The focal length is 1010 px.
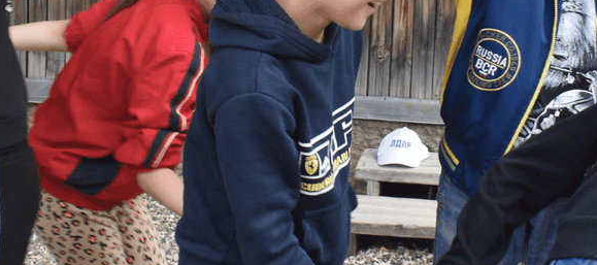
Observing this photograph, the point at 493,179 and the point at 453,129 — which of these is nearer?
the point at 493,179

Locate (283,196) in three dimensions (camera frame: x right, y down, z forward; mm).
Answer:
(-28, 111, 1774)

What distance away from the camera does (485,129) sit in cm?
228

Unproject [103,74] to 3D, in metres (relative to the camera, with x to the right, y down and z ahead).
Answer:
(-0.49, -0.14, 2.50)

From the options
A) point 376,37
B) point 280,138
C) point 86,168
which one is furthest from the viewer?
point 376,37

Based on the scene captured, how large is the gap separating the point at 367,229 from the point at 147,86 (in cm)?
229

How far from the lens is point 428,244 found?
15.7 ft

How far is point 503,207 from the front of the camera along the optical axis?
1.94 metres

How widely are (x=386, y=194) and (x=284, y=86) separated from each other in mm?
3500

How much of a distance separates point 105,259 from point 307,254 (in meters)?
0.83

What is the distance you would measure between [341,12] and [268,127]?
27 centimetres

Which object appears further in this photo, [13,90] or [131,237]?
[131,237]

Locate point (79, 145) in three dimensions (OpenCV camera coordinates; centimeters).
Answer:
(-55, 3, 254)

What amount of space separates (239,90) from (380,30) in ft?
12.2

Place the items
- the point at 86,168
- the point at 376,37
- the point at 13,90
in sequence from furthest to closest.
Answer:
the point at 376,37 > the point at 86,168 > the point at 13,90

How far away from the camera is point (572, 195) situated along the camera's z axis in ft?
6.59

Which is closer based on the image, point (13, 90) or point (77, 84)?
point (13, 90)

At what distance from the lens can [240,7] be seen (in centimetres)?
185

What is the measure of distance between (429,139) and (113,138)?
3.05 meters

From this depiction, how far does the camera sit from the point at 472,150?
2.32 m

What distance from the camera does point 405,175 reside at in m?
4.88

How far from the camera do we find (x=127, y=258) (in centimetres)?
270

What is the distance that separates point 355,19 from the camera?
1865mm
